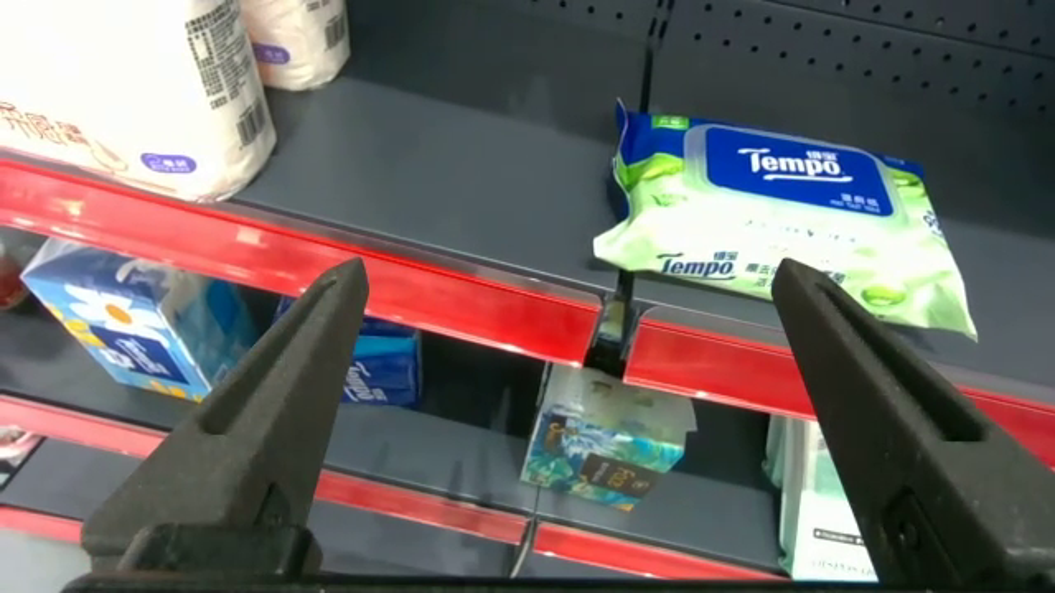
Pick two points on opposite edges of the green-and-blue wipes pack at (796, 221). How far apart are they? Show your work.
True size ≈ 17.1 cm
Edges: (622, 187), (950, 251)
Size in the image = √((950 - 622)² + (251 - 187)²) = 334 px
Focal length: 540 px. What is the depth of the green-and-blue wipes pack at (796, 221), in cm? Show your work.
Depth = focal length × true size / size in the image = 540 × 17.1 / 334 = 27.6 cm
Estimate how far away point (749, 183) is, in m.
0.281
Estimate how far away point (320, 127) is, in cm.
34.7
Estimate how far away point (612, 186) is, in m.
0.349
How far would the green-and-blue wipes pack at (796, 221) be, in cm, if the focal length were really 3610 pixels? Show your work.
Depth = focal length × true size / size in the image = 3610 × 17.1 / 334 = 184.8 cm
